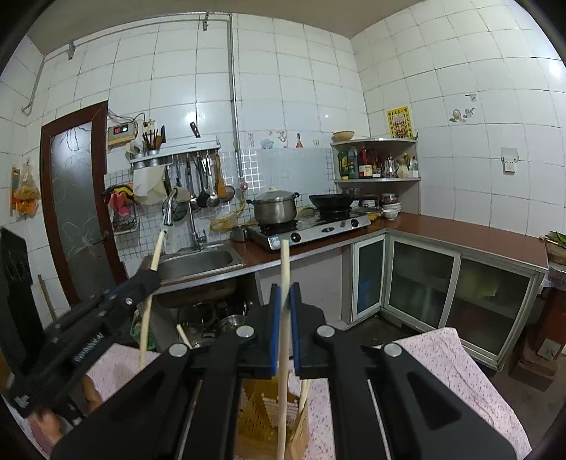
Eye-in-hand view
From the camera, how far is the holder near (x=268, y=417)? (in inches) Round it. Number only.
9

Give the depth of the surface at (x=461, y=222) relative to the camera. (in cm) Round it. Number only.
123

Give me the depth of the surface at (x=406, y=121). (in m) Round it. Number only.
1.49

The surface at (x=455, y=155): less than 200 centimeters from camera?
Yes

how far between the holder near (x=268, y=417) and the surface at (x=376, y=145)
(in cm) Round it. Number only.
189

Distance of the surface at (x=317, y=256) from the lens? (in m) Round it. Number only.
1.19

